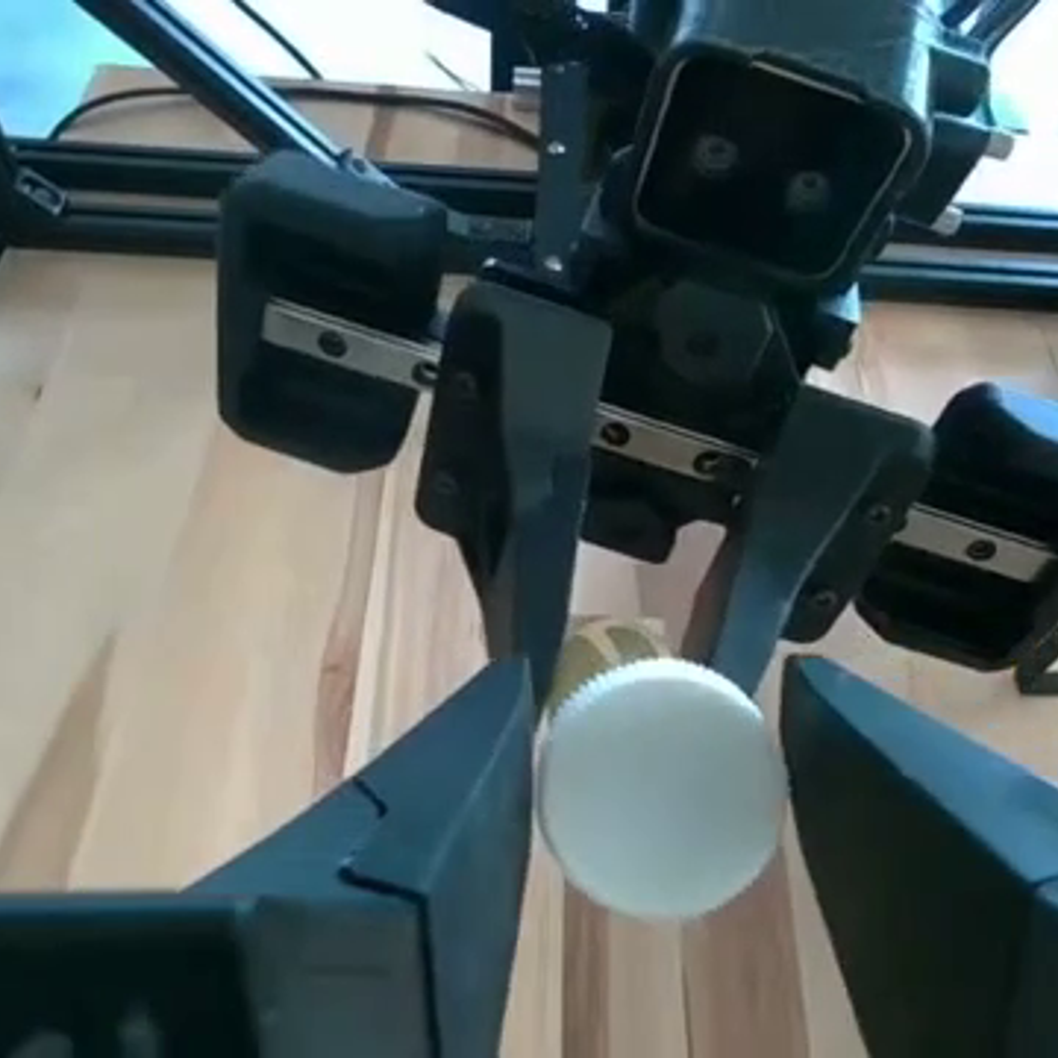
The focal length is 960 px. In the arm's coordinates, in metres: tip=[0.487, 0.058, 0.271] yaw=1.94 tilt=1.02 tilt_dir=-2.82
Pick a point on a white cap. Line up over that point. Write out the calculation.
White cap: at (659, 753)
Going straight down, the gripper lands at: (677, 691)
Error right in the picture ≈ -0.002 m
Error up in the picture ≈ -0.009 m
Picture right, in the arm's axes = (cos(yaw), sin(yaw)) = (cos(1.94), sin(1.94)) = (-0.361, 0.933)
Picture up, in the arm's axes = (-sin(yaw), cos(yaw)) = (-0.933, -0.361)
Move = error right · picture right + error up · picture up = -0.002 · (-0.361, 0.933) + (-0.009) · (-0.933, -0.361) = (0.009, 0.001) m
Goal = tip + move = (0.487, 0.058) + (0.009, 0.001) = (0.496, 0.059) m
Distance to move = √(0.009² + 0.001²) = 0.009 m
Already lined up (within 0.02 m)? 0.009 < 0.02, so yes
